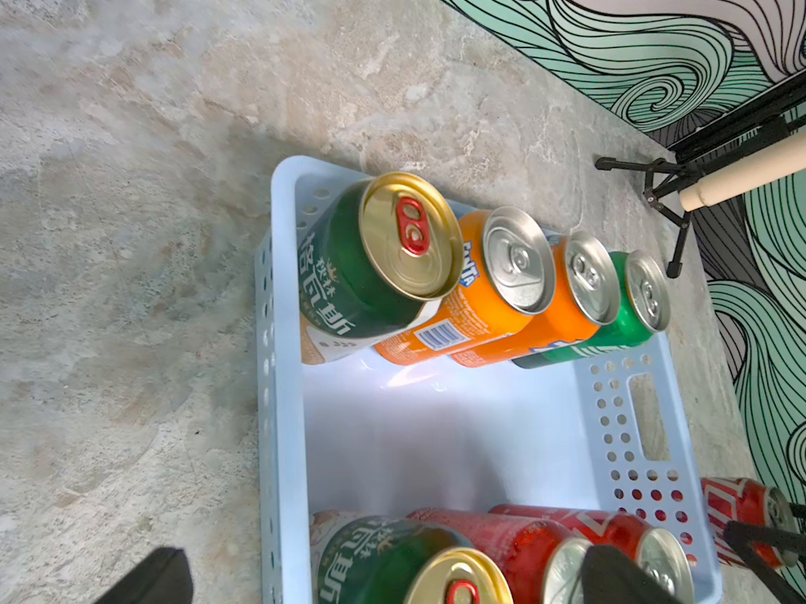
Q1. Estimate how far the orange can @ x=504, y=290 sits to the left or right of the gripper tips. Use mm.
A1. right by 59

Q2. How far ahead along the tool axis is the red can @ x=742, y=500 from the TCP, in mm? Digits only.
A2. 170

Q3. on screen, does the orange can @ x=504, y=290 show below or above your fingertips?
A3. above

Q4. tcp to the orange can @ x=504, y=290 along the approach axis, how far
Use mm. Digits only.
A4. 126

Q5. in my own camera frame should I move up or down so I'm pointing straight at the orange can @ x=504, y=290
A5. up

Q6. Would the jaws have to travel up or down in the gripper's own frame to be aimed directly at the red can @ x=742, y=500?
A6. down

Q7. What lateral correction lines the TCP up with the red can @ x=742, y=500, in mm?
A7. right by 282

